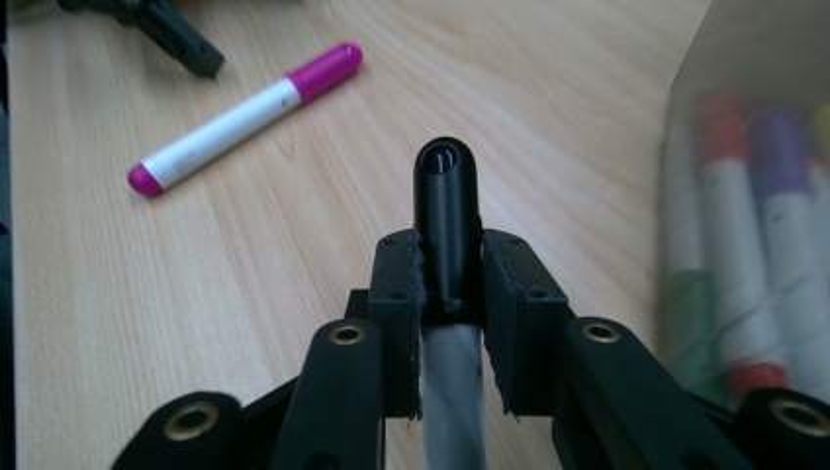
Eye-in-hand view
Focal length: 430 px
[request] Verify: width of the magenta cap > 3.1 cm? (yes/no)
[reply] no
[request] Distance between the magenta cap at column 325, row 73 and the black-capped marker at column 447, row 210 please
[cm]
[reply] 15.3 cm
